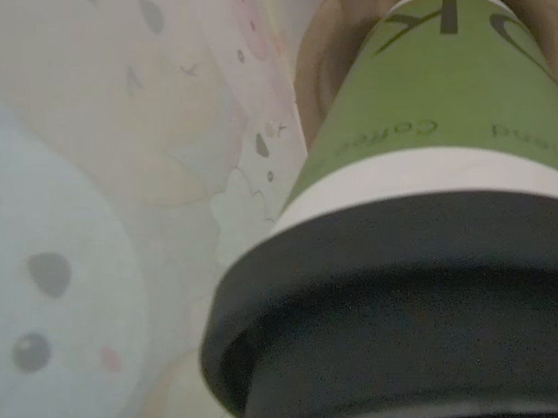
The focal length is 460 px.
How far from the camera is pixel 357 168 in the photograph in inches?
2.85

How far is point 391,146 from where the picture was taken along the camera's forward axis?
0.072 metres

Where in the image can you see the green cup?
(454,98)

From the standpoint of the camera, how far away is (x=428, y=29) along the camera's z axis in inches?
4.20

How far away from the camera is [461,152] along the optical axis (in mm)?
66

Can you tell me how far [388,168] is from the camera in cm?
6.8

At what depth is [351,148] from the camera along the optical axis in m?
0.079

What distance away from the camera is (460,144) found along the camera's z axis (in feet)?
0.221
